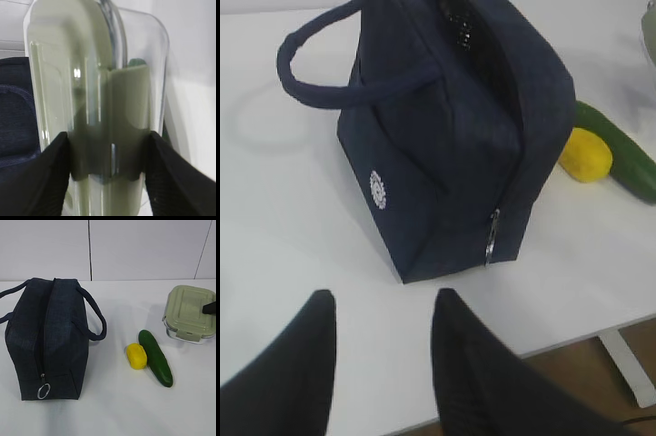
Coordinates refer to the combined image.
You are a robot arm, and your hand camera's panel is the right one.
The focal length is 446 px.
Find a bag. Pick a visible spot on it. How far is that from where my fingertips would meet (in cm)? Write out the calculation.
Where the fingertips would meet: at (384, 321), depth ≈ 12.0 cm
Bag: at (449, 154), depth ≈ 29.6 cm
Forward = object depth − fingertip depth = 29.6 − 12.0 = 17.6 cm
Right of the fingertips ≈ 4.6 cm
Down from the fingertips ≈ -6.4 cm
Total distance = √(forward² + right² + down²) = √(17.6² + 4.6² + (-6.4)²) = 19.3 cm
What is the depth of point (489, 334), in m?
0.091
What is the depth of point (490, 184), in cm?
31.3
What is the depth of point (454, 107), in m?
0.287
